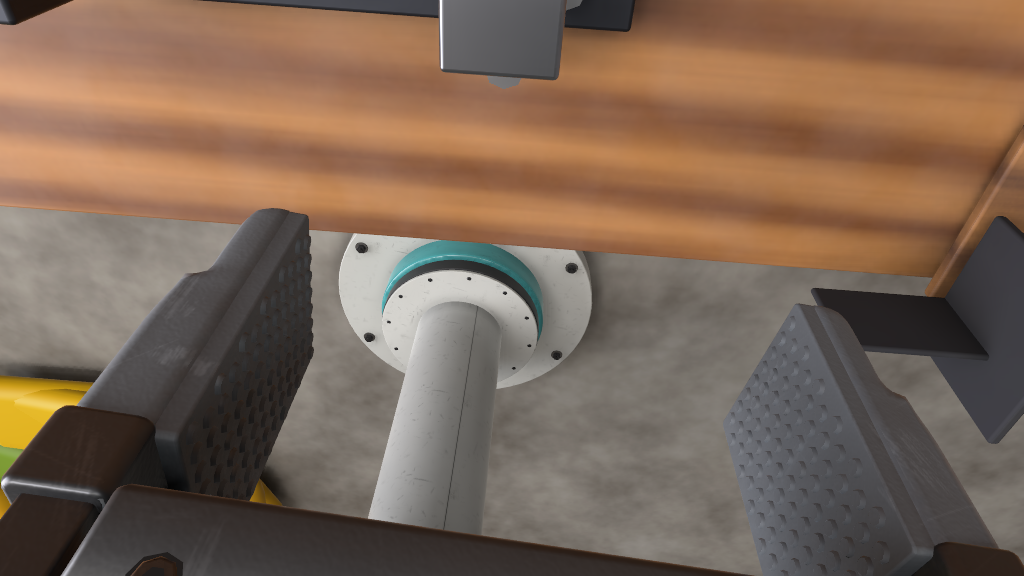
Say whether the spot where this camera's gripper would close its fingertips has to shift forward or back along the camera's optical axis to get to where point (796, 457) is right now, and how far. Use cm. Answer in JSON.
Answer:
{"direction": "back", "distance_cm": 1.8}

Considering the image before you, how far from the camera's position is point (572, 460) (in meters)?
1.720

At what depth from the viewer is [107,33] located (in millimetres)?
303

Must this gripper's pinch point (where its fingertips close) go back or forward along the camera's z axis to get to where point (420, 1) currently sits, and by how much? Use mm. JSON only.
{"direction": "forward", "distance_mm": 139}

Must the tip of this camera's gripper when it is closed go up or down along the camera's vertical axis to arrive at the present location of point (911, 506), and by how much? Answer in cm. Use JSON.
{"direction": "down", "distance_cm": 2.2}

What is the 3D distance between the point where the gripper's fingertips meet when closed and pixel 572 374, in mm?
1403

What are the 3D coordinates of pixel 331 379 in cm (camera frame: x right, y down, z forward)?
(-45.4, 23.0, 157.0)

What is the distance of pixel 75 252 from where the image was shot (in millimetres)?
1362

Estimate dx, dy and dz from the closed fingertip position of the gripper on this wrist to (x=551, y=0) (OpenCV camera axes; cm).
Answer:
(0.6, -9.7, 6.1)

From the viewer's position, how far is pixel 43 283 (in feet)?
4.670

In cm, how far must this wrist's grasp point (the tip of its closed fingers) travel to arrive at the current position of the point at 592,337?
131.9

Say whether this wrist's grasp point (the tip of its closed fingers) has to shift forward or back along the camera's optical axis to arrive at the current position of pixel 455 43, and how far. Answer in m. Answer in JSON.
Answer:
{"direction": "forward", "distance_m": 0.070}

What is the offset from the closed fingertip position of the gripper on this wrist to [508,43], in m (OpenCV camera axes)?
(-0.007, -0.087, 0.070)

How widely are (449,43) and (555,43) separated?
34 millimetres

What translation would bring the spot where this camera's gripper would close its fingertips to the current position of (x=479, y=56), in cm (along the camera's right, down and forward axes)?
(-1.6, -8.4, 7.3)

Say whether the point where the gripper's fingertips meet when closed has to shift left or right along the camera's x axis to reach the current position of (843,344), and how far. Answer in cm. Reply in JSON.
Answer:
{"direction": "right", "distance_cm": 5.4}

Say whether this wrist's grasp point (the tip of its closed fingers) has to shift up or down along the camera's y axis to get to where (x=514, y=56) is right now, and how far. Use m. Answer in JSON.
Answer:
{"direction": "up", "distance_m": 0.084}

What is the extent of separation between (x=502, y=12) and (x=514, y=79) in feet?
0.169

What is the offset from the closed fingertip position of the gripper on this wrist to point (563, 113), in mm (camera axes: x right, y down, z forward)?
(20, -97, 185)

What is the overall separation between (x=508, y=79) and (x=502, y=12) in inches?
2.03
